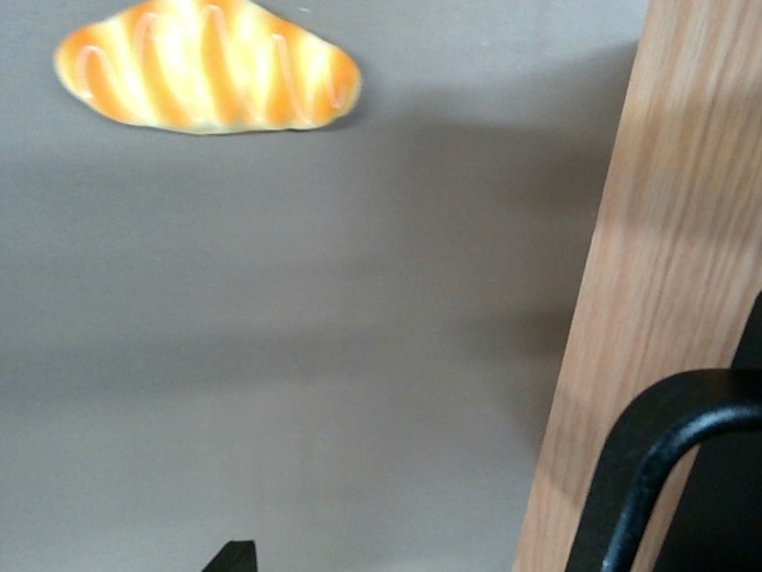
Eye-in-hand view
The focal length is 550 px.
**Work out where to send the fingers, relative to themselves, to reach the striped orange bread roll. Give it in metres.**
0.101 metres to the left, 0.164 metres up, 0.116 metres forward

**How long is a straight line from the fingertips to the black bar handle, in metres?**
Roughly 0.083 metres

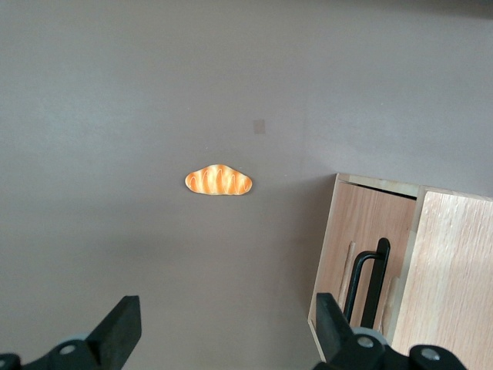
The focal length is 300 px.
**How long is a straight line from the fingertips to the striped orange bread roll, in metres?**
Roughly 0.446 metres

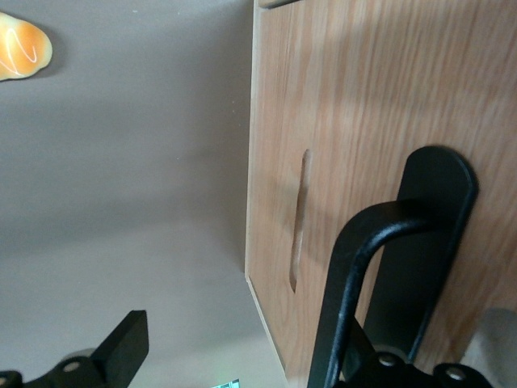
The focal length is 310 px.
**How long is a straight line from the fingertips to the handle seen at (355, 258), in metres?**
Roughly 0.077 metres

